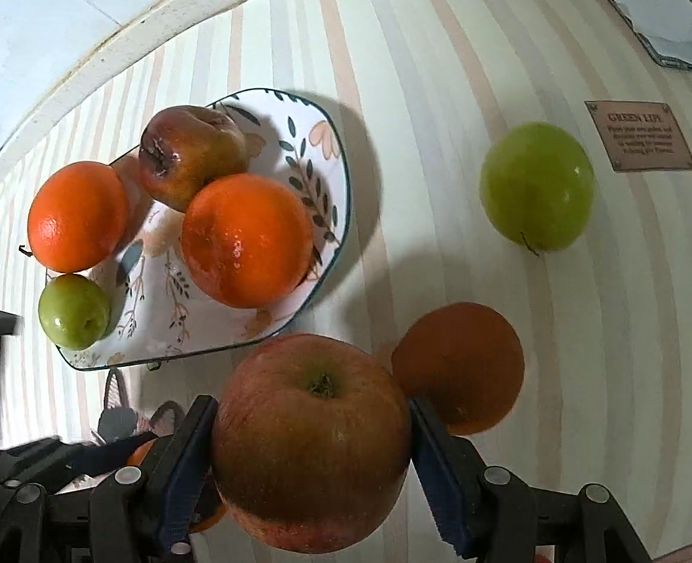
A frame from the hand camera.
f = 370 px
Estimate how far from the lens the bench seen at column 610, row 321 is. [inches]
5.7 in
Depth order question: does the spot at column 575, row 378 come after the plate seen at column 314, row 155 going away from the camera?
No
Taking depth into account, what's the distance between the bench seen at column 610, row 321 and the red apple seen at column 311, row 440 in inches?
6.1 in
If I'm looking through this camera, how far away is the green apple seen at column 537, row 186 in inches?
4.9 in
